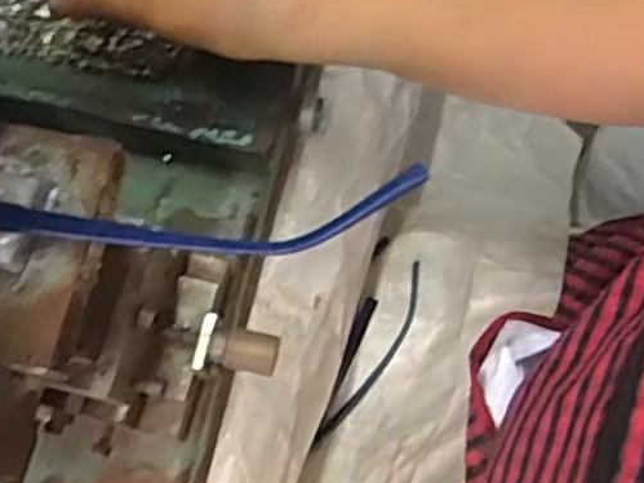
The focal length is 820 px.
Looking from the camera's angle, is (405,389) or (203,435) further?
(405,389)

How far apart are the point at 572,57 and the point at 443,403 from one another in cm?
25.0

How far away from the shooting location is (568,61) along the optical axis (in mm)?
390

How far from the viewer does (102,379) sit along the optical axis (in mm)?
325

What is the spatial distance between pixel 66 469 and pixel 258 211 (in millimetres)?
161

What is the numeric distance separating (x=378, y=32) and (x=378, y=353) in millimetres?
285

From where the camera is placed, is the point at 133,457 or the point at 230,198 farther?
the point at 230,198

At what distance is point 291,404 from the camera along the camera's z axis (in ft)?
1.538

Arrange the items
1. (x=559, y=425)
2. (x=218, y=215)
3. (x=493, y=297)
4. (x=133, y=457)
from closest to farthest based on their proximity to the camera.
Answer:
1. (x=559, y=425)
2. (x=133, y=457)
3. (x=218, y=215)
4. (x=493, y=297)

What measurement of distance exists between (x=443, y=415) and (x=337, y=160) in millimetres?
177

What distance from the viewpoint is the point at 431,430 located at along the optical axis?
0.532 meters

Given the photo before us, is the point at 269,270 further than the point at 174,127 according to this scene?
Yes

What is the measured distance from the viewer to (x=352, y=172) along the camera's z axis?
523 millimetres

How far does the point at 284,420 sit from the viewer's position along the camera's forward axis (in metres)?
0.465

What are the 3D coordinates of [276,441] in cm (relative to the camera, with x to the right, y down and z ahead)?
(-2.5, 11.1, 46.0)

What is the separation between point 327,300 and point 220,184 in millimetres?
100

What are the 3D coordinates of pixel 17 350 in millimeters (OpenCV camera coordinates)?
(-94, 34, 254)

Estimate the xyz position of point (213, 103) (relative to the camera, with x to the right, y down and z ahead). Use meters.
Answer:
(-0.059, -0.074, 0.445)

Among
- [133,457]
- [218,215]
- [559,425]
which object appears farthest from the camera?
[218,215]

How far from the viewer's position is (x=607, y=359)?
0.324 m

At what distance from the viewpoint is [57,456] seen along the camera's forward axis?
399 mm

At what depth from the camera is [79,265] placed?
263mm

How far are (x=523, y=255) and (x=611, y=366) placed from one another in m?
0.294
